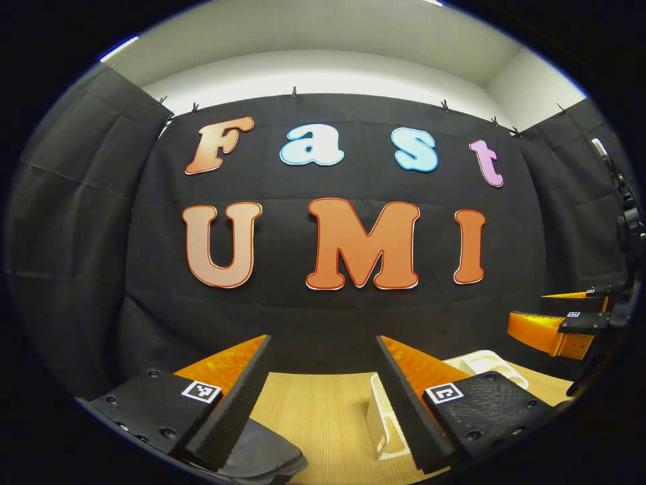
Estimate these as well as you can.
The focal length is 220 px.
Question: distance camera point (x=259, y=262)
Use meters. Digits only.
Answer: 0.693

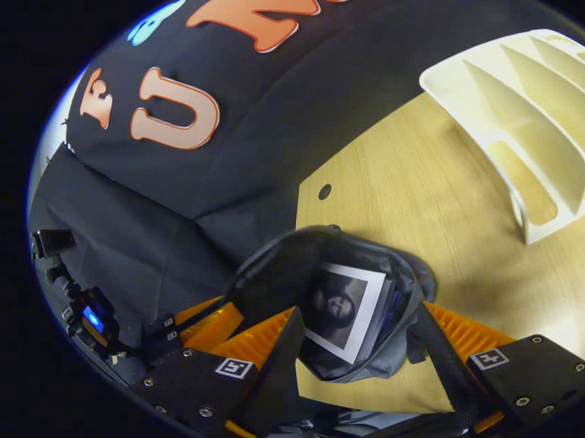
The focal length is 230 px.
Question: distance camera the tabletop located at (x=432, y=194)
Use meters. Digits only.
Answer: 0.338

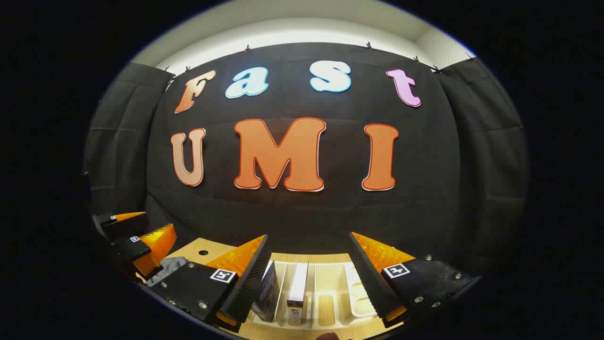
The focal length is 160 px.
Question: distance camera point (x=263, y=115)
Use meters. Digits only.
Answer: 0.556

